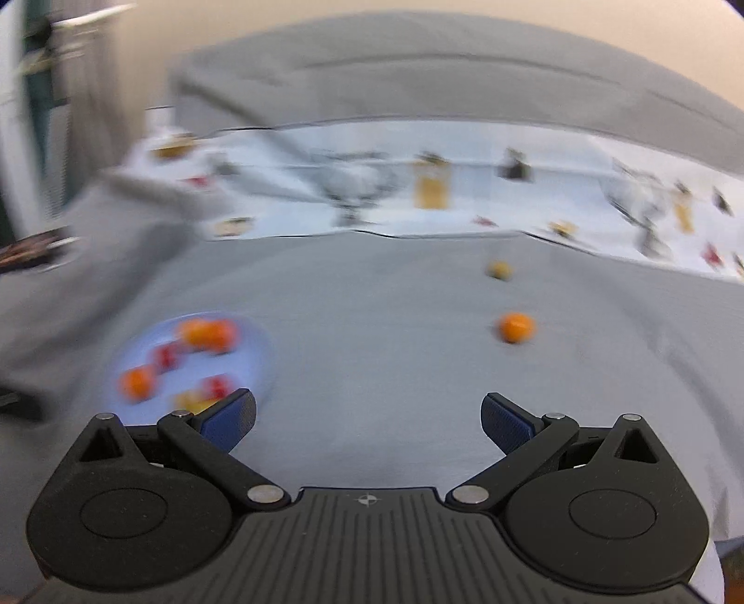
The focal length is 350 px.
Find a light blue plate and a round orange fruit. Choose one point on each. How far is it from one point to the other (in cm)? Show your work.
Light blue plate: pixel (249, 365), depth ≈ 35.3 cm
Round orange fruit: pixel (515, 325), depth ≈ 37.4 cm
Difference in the image plane ≈ 29.8 cm
Depth difference = 37.4 − 35.3 = 2.1 cm
Distance = √(difference in the image plane² + depth difference²) = √(29.8² + 2.1²) = 29.9 cm
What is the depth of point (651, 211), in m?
0.542
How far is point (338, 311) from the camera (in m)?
0.442
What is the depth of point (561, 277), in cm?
47.2
